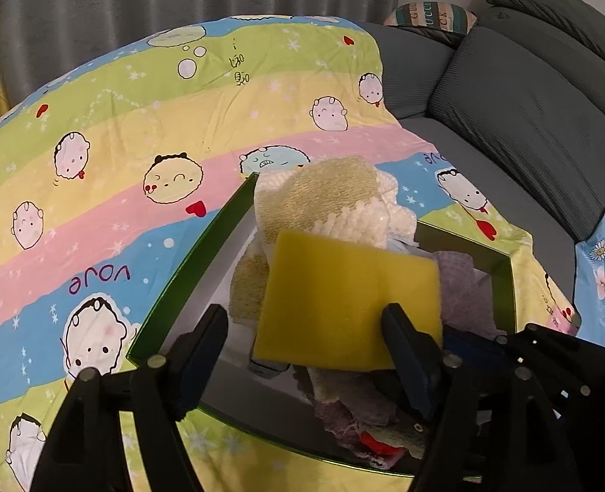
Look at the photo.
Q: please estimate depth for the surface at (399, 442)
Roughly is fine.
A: 4 in
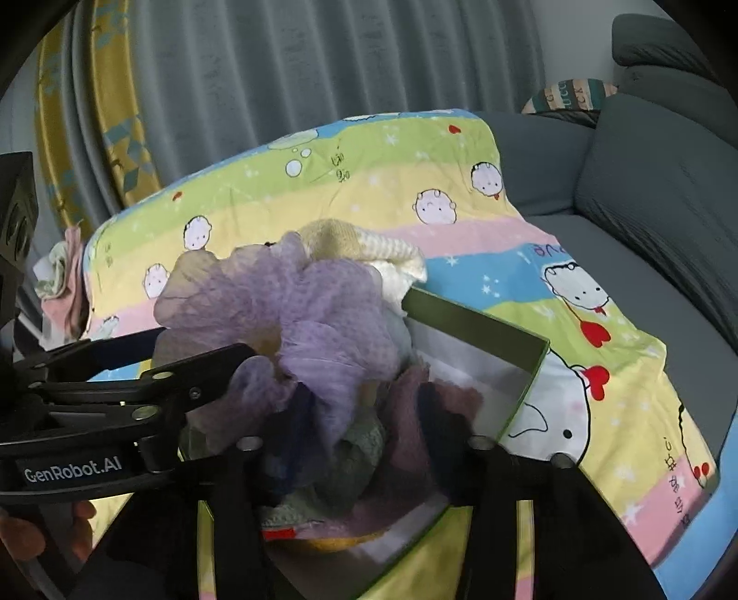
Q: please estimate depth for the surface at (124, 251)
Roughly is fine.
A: 18 in
